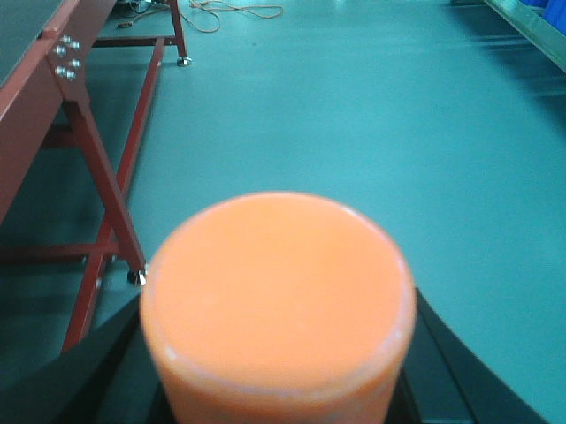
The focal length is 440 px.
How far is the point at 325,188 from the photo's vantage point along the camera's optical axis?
1.580 meters

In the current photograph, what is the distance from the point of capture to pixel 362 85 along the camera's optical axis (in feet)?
7.036

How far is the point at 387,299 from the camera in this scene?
0.080 meters

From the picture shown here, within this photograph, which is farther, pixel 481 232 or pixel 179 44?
pixel 179 44

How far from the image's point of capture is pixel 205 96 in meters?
2.100

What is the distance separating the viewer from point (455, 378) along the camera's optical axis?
3.27 inches

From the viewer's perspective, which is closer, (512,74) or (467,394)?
(467,394)

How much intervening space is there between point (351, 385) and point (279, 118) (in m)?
1.905

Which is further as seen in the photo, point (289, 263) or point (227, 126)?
point (227, 126)

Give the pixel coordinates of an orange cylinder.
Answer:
[279, 301]

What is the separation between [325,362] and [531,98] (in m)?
2.417

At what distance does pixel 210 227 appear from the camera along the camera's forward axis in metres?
0.096

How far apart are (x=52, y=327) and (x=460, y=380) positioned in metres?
1.377

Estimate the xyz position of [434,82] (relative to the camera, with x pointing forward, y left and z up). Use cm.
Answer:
(217.1, -80.0, 54.5)

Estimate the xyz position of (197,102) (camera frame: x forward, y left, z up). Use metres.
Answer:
(2.077, 0.357, 0.431)

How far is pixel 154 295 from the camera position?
0.083 metres

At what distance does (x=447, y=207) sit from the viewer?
5.067 ft

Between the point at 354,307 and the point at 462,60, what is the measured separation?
101.99 inches
